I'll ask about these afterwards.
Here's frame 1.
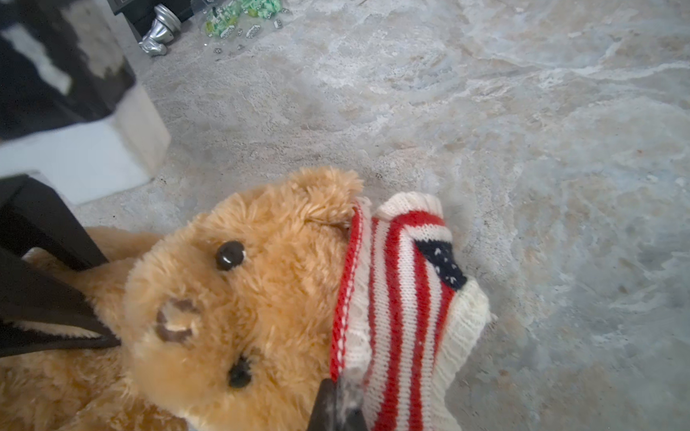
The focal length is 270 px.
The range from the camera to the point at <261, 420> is 9.4 centimetres.
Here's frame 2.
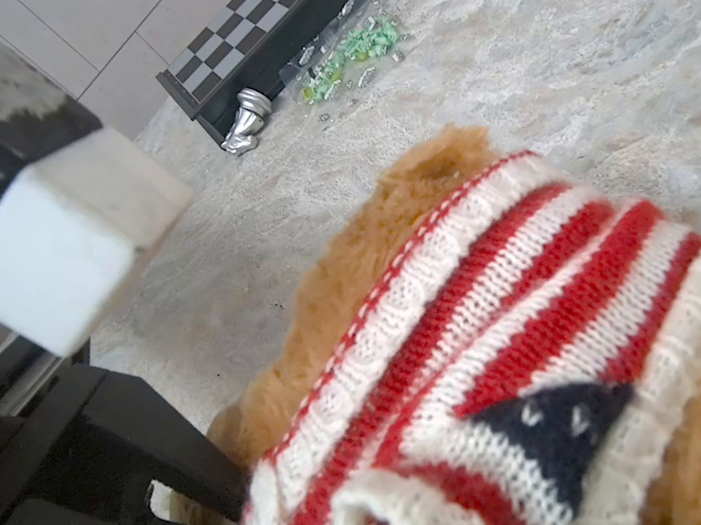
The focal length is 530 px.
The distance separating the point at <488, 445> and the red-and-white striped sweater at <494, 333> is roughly 2.1 centimetres.
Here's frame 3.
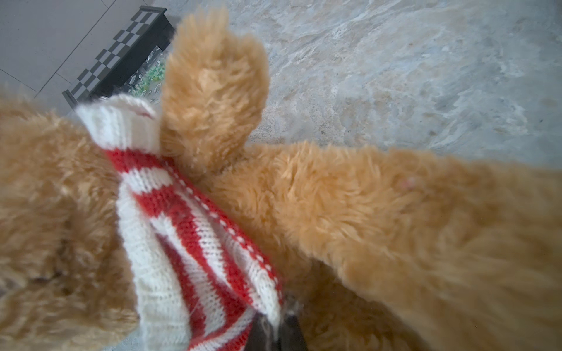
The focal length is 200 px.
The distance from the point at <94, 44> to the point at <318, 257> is 76.3 centimetres.
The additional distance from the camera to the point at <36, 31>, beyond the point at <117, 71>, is 7.6 centimetres.
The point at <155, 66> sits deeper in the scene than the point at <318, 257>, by 28.5 centimetres.
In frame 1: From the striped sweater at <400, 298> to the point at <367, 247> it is 2.8 centimetres.
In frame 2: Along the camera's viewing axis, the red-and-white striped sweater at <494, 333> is 9.8 centimetres out.
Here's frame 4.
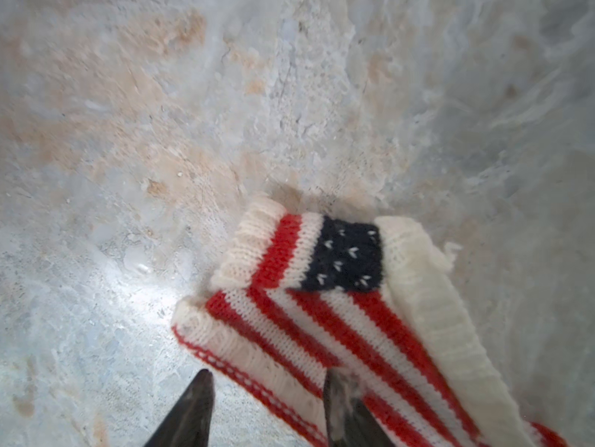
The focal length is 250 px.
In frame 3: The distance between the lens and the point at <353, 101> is 20.0 centimetres.
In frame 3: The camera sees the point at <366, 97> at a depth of 19.7 centimetres.
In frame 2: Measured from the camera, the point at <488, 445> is 8.5 centimetres away.
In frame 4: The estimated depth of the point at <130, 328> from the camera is 10.7 centimetres.
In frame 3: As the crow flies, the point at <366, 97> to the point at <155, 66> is 38.4 centimetres.
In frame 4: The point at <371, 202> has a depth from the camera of 11.6 centimetres.
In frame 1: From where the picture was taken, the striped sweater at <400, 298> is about 12.4 centimetres away.
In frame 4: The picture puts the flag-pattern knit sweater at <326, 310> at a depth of 9.6 centimetres.
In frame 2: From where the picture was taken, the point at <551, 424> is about 8.4 centimetres away.
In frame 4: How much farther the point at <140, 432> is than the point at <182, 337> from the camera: 2.3 centimetres.
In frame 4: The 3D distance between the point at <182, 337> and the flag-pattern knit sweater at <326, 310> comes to 5.5 centimetres.
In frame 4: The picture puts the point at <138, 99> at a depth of 10.3 centimetres.
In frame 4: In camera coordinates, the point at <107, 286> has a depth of 10.5 centimetres.
